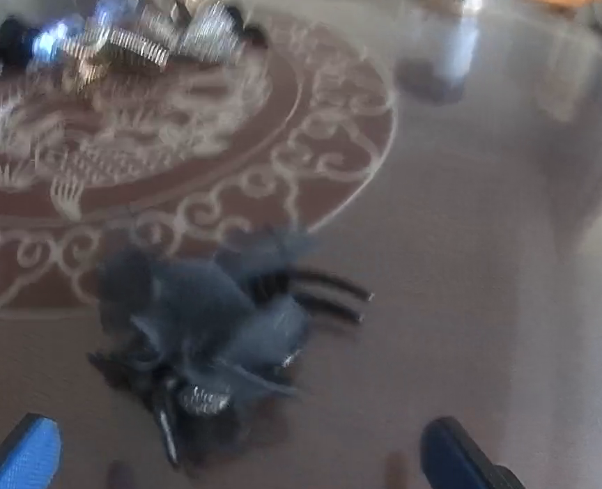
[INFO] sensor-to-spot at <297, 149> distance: 8.2 inches
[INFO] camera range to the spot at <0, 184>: 7.7 inches
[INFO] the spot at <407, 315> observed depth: 6.0 inches
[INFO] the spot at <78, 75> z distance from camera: 10.1 inches
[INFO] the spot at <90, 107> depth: 9.3 inches
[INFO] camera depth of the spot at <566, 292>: 6.4 inches
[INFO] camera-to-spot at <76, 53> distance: 9.7 inches
